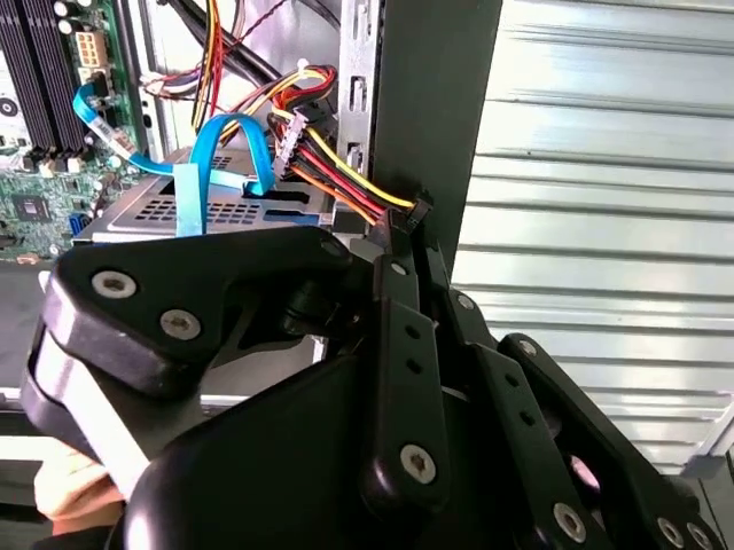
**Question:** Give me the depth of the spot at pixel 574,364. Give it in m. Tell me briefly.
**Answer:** The spot at pixel 574,364 sits about 0.451 meters away.

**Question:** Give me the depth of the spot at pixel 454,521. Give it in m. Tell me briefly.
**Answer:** The spot at pixel 454,521 sits about 0.069 meters away.

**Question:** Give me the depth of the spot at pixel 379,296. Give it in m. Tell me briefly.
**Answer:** The spot at pixel 379,296 sits about 0.110 meters away.

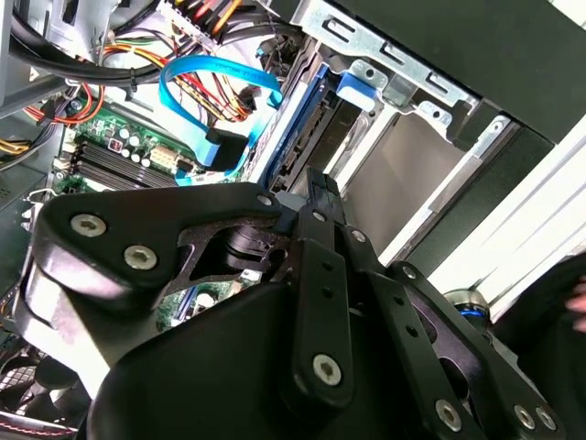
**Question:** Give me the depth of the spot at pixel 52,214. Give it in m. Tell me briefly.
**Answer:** The spot at pixel 52,214 sits about 0.070 meters away.

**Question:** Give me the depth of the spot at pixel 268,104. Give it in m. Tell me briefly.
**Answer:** The spot at pixel 268,104 sits about 0.230 meters away.

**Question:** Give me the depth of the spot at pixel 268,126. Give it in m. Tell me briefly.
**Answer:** The spot at pixel 268,126 sits about 0.215 meters away.

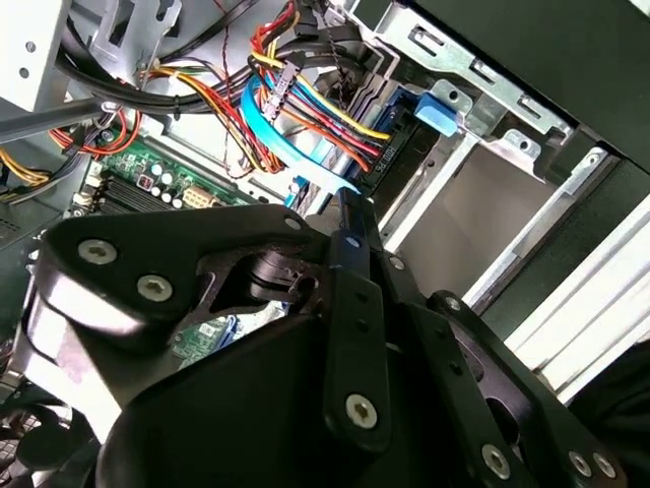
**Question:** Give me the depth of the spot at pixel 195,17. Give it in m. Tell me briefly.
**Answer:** The spot at pixel 195,17 sits about 0.280 meters away.

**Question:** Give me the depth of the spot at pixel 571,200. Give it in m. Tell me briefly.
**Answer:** The spot at pixel 571,200 sits about 0.160 meters away.

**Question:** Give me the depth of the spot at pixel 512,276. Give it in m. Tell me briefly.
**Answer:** The spot at pixel 512,276 sits about 0.170 meters away.

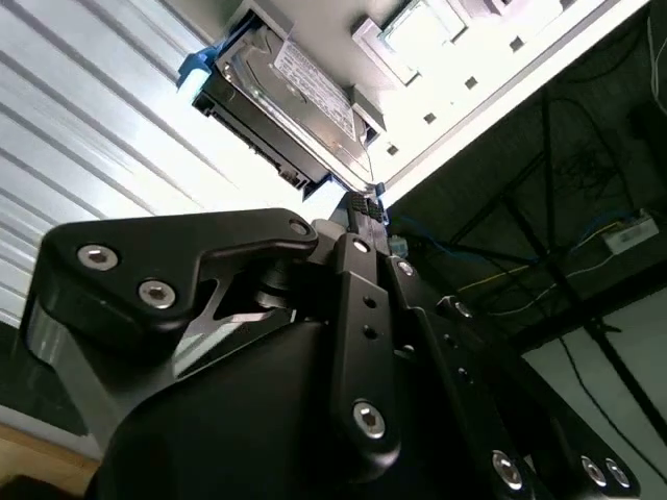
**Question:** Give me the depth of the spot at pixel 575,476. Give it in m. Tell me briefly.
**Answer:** The spot at pixel 575,476 sits about 0.079 meters away.

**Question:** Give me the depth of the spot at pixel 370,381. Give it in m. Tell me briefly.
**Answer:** The spot at pixel 370,381 sits about 0.072 meters away.

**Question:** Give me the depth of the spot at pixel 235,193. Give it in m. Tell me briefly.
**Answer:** The spot at pixel 235,193 sits about 0.377 meters away.

